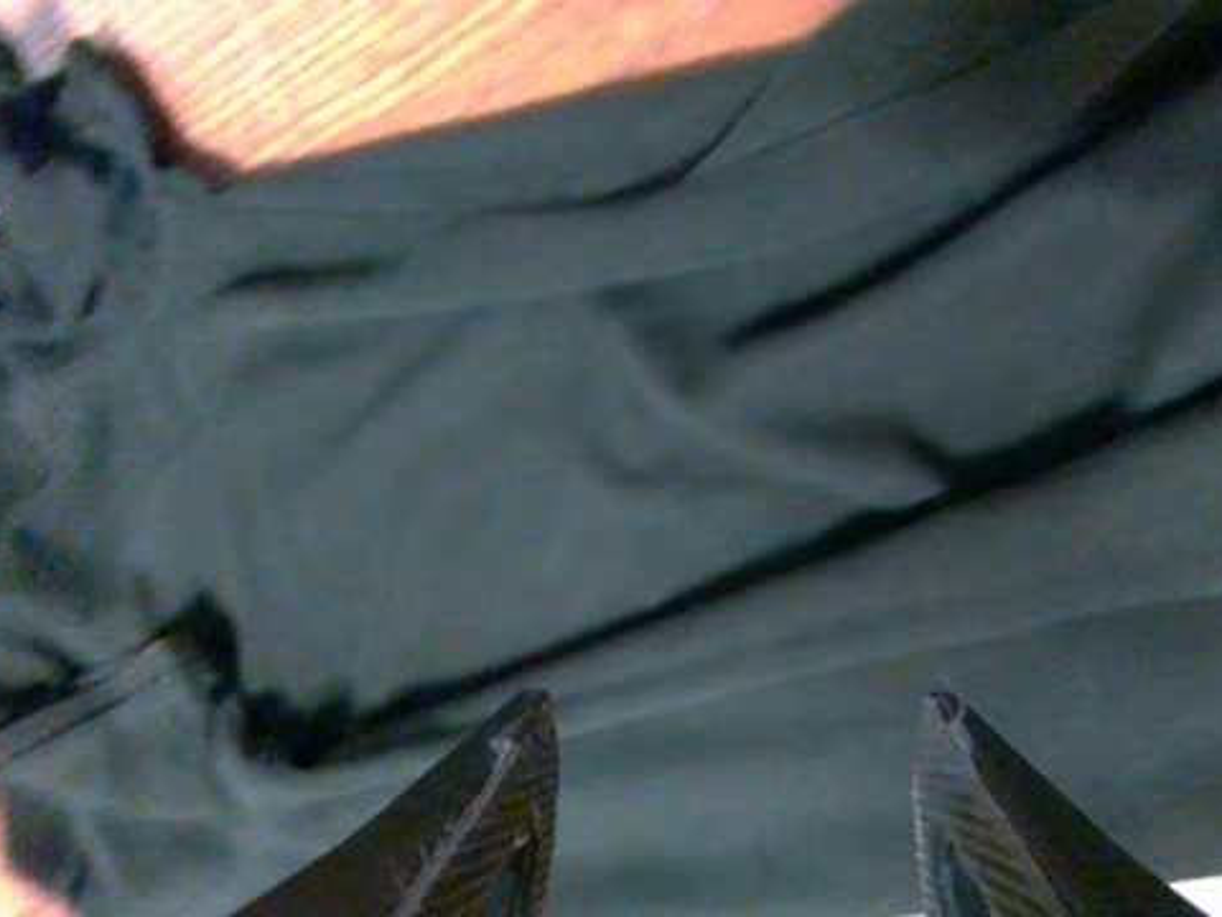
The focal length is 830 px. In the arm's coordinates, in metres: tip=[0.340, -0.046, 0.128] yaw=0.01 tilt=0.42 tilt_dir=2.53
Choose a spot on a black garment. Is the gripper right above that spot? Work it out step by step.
Black garment: pixel (958, 347)
Where the gripper would land: (919, 494)
Gap right in the picture ≈ 0.008 m
Gap up in the picture ≈ 0.040 m
Picture right, in the arm's axes = (cos(yaw), sin(yaw)) = (cos(0.01), sin(0.01)) = (1.000, 0.010)
Picture up, in the arm's axes = (-sin(yaw), cos(yaw)) = (-0.010, 1.000)
Move = gap right × picture right + gap up × picture up = 0.008 × (1.000, 0.010) + 0.040 × (-0.010, 1.000) = (0.008, 0.040) m
New position = tip + move = (0.340, -0.046) + (0.008, 0.040) = (0.348, -0.006) m
Length of the move = √(0.008² + 0.040²) = 0.041 m
Lined up (within 0.02 m)? 0.041 ≥ 0.02, so no
